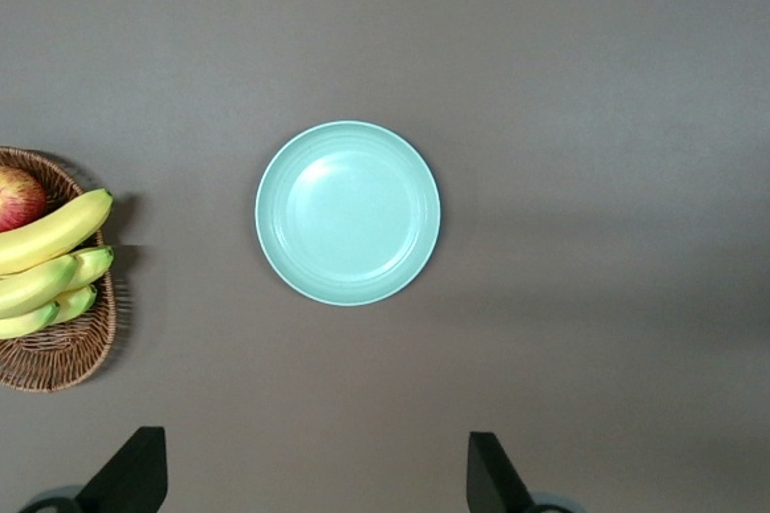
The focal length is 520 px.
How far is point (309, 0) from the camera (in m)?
0.533
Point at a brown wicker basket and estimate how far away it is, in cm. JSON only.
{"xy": [58, 357], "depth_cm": 60.3}
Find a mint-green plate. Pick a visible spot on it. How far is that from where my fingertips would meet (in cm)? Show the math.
Where the fingertips would meet: at (317, 461), depth ≈ 16.4 cm
Mint-green plate: at (347, 207), depth ≈ 56.9 cm
Forward = object depth - fingertip depth = 56.9 - 16.4 = 40.5 cm
Right of the fingertips ≈ 0.8 cm
Down from the fingertips ≈ -12.8 cm
Total distance = sqrt(forward^2 + right^2 + down^2) = sqrt(40.5^2 + 0.8^2 + (-12.8)^2) = 42.5 cm
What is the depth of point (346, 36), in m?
0.539
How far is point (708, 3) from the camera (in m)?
0.527
